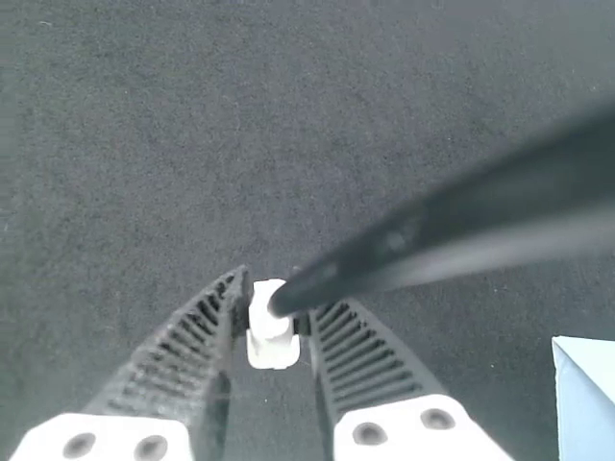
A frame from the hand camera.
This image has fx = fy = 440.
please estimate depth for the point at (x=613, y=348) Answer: 22.3 centimetres.
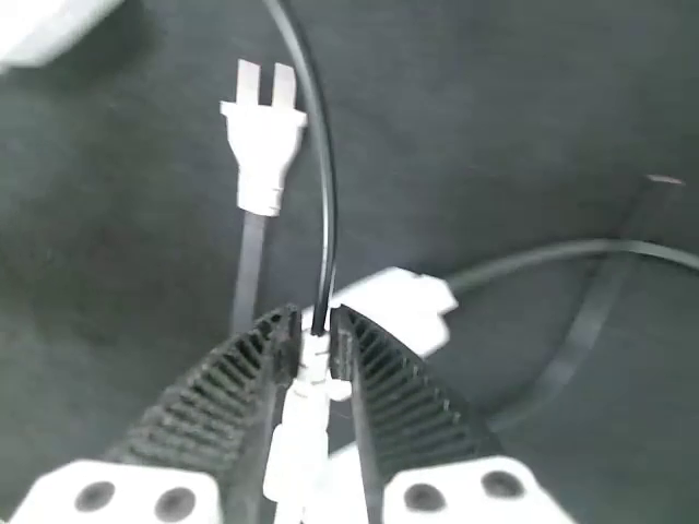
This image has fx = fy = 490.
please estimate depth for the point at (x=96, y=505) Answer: 7.4 centimetres.
